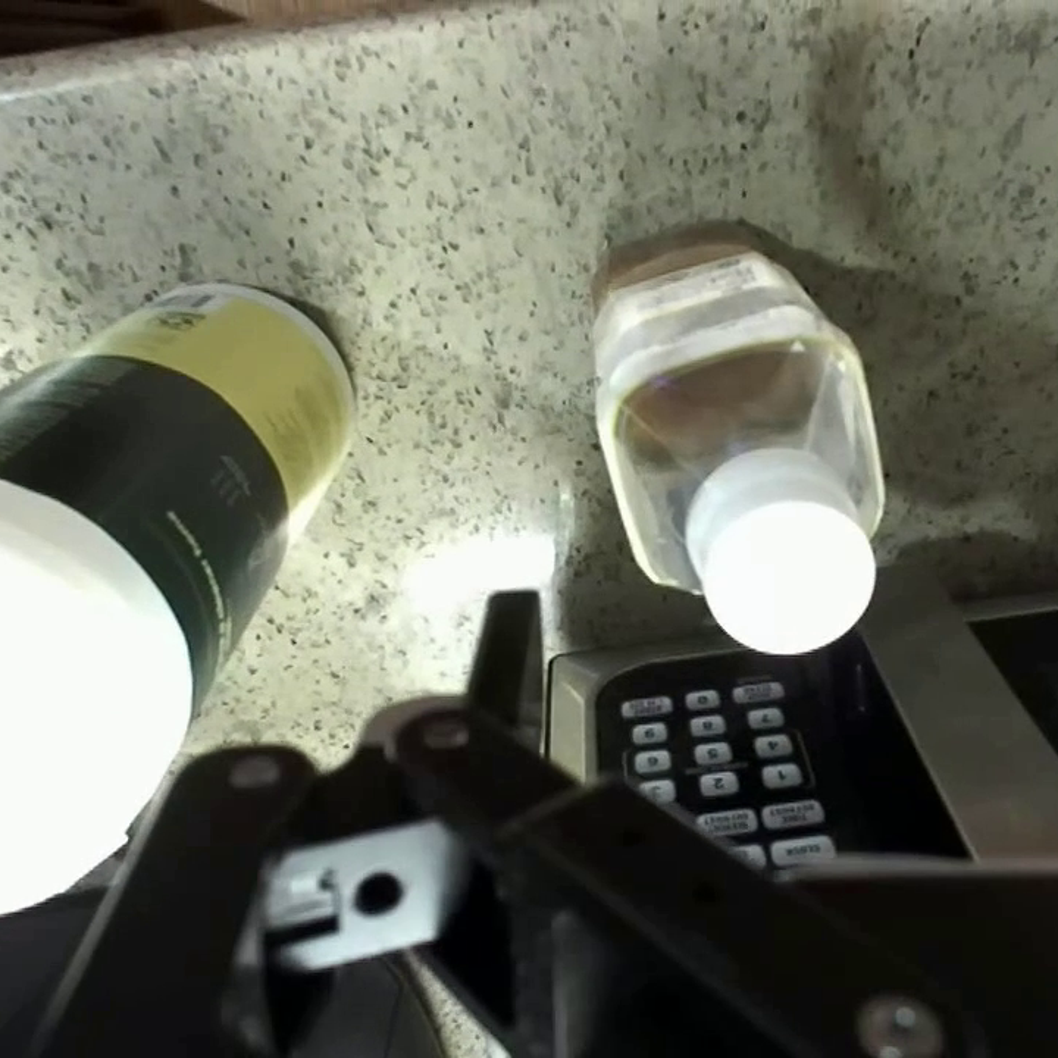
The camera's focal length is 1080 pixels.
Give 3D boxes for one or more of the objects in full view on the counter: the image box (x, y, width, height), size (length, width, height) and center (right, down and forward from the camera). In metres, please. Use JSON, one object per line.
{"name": "clear plastic bottle", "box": [594, 229, 291, 425], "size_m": [0.056, 0.049, 0.213], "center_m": [0.046, -0.043, 0.282]}

